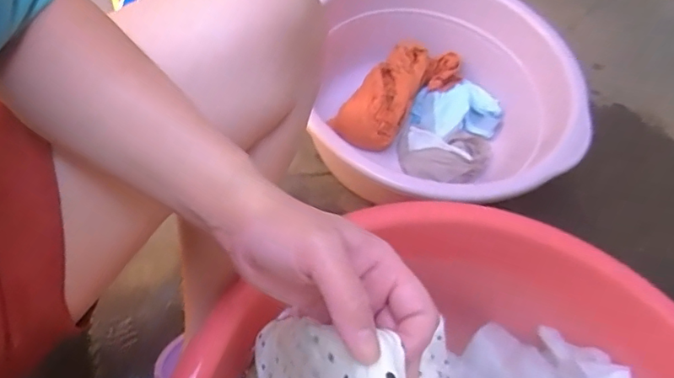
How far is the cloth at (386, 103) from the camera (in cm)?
87.3
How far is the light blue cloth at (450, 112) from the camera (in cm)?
87.5
